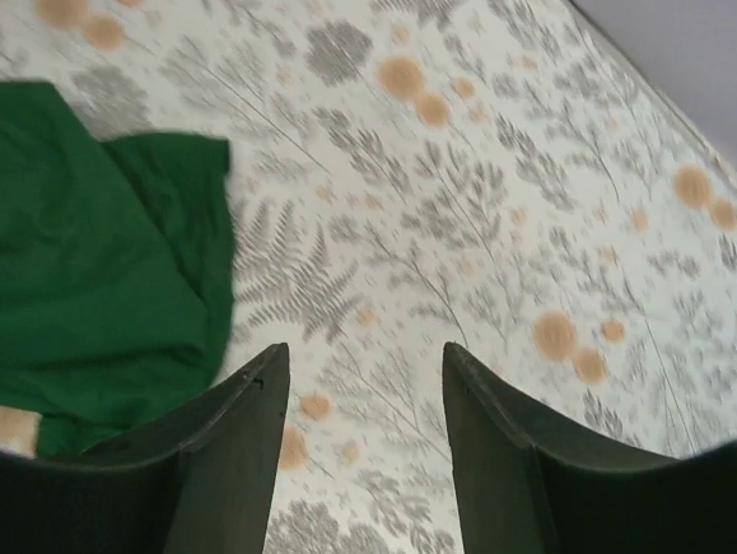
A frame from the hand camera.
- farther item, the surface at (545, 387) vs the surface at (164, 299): The surface at (545, 387).
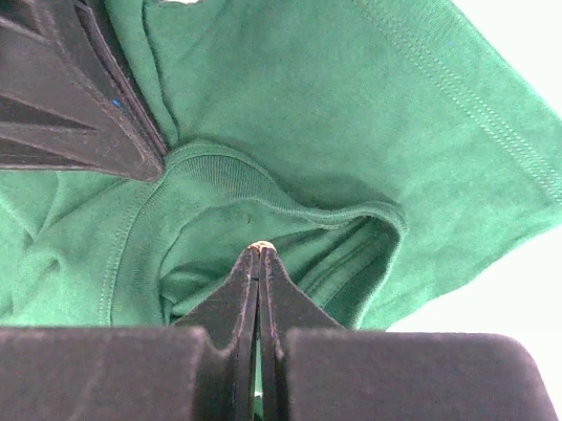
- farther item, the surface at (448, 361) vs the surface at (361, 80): The surface at (361, 80).
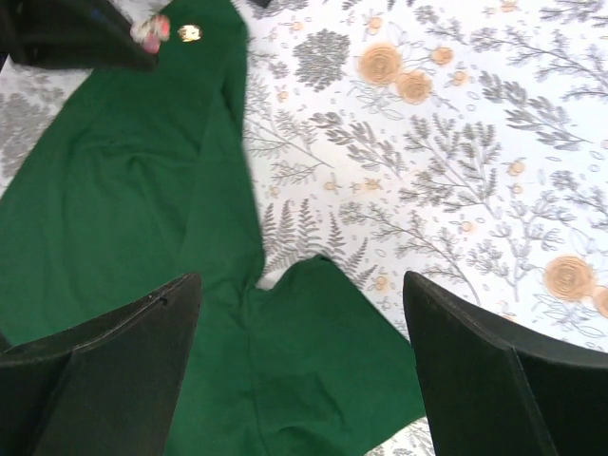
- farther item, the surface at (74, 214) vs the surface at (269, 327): The surface at (74, 214).
